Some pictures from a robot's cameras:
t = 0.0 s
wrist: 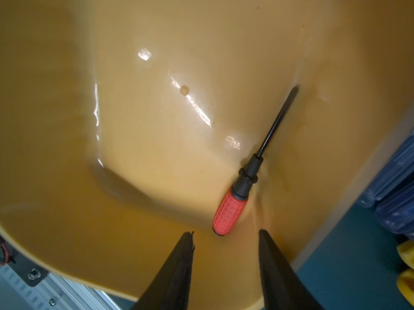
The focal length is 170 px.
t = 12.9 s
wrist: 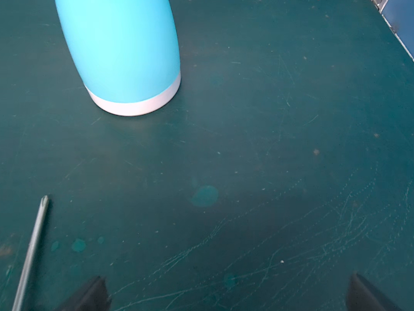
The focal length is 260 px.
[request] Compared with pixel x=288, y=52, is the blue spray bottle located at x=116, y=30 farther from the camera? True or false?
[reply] False.
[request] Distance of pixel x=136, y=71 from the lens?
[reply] Looks like 199 mm.
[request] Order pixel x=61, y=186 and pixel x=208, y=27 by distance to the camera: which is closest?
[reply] It looks like pixel x=61, y=186 is nearer.
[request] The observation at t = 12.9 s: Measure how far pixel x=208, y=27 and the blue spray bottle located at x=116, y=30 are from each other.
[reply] My estimate is 152 mm.
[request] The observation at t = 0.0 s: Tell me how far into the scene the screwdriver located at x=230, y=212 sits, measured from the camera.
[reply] I'd estimate 137 mm.
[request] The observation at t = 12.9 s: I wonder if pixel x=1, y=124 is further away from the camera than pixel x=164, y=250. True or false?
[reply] True.
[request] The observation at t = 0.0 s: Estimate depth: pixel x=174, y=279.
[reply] 67 mm.
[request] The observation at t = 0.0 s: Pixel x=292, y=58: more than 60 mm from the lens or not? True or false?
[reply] True.
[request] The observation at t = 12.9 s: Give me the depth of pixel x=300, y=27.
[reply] Roughly 307 mm from the viewpoint.
